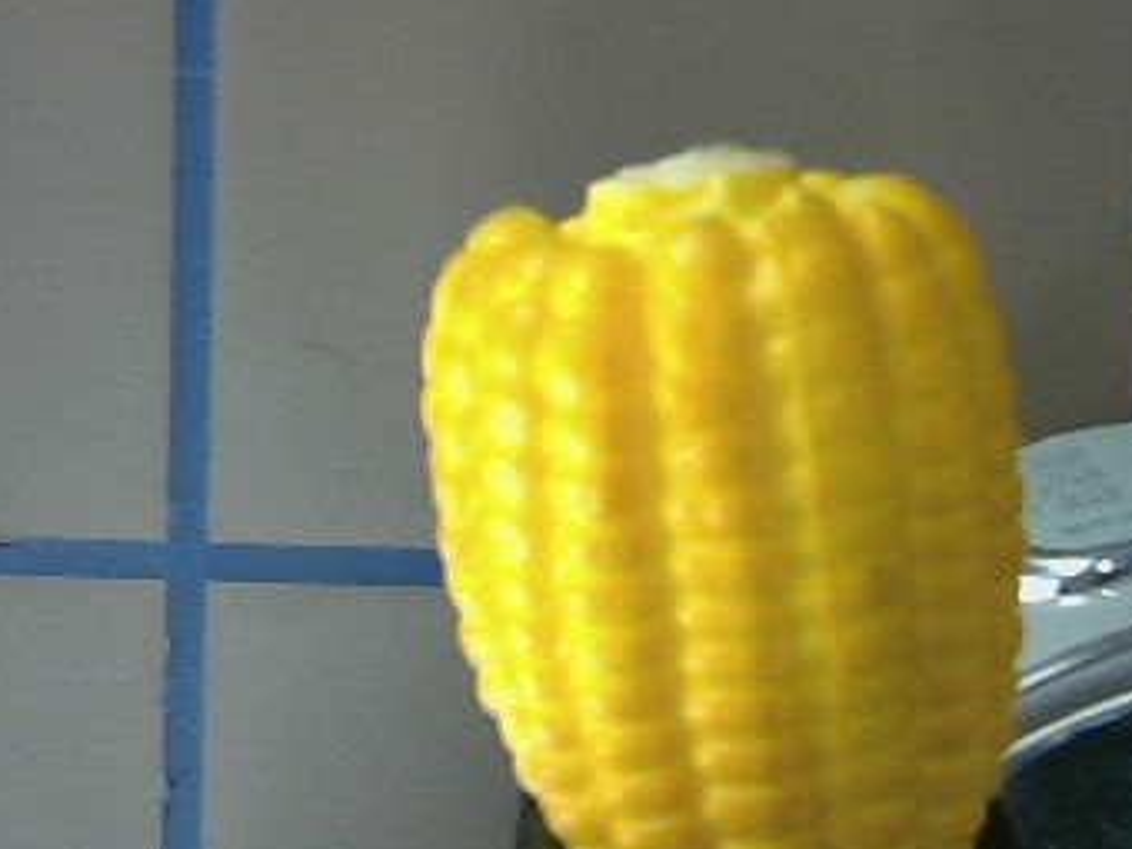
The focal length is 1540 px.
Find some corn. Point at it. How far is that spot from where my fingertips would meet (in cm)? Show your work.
Where the fingertips would meet: pixel (750, 844), depth ≈ 16.0 cm
Corn: pixel (724, 394), depth ≈ 11.8 cm
Forward = object depth - fingertip depth = 11.8 - 16.0 = -4.2 cm
Right of the fingertips ≈ -0.5 cm
Down from the fingertips ≈ -5.0 cm
Distance = √(forward² + right² + down²) = √((-4.2)² + (-0.5)² + (-5.0)²) = 6.5 cm
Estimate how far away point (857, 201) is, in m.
0.13
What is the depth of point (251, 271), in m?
0.38
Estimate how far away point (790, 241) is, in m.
0.12
